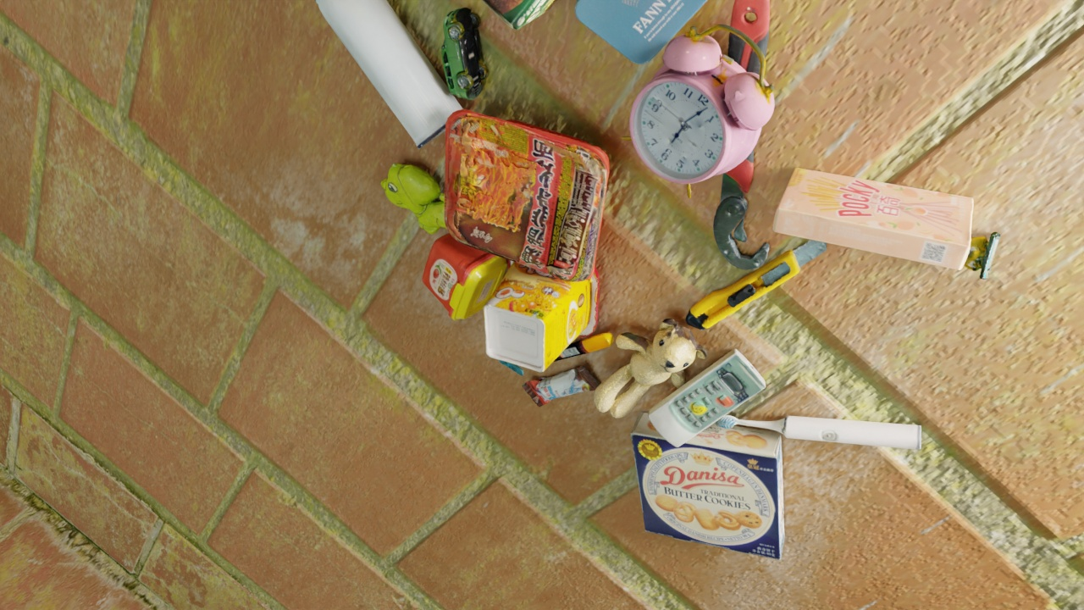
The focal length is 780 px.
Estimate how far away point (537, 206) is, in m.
0.80
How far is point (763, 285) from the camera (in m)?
0.81
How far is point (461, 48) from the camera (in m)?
0.79
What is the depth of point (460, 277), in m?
0.91
